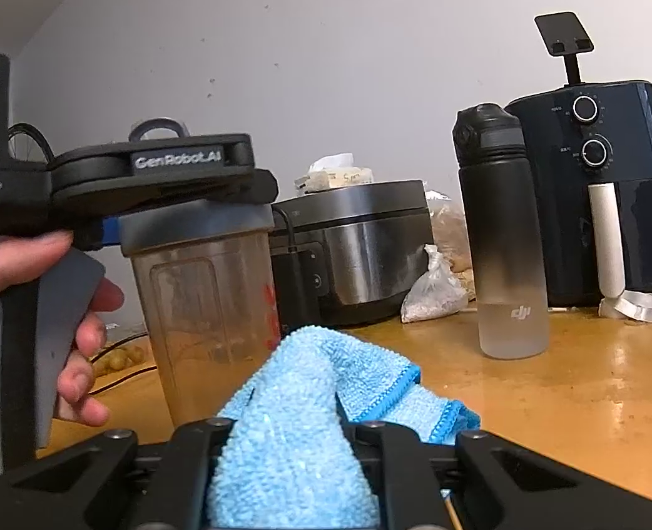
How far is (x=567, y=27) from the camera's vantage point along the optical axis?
0.550 metres

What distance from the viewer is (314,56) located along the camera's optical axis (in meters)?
1.221

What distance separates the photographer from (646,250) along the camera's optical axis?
1.659ft

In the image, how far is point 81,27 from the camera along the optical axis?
1.835 metres

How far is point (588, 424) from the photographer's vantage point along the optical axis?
0.265 m

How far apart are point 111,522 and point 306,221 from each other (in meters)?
0.620

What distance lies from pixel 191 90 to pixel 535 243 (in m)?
1.383

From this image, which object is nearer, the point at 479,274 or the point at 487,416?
the point at 487,416

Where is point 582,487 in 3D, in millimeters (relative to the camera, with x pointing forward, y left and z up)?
(61, -43, -35)

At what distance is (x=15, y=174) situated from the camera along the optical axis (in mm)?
145

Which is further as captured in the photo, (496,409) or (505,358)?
(505,358)

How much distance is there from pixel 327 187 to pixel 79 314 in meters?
0.634

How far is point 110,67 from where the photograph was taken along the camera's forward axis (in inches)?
68.08

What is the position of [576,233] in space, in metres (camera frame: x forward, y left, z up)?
(0.544, -0.327, 0.044)

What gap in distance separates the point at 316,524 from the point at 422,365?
416mm

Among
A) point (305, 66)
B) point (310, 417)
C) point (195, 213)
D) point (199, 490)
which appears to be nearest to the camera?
point (199, 490)

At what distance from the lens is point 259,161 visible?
1.370 metres

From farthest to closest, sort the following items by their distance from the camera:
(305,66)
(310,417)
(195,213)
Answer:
(305,66) → (195,213) → (310,417)

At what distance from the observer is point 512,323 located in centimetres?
42.3

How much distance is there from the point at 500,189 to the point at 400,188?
31.8cm

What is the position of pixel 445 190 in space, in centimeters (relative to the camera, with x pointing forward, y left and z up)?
(108.9, -28.9, 18.0)

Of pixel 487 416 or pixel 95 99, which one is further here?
pixel 95 99

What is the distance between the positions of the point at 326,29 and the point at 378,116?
309mm
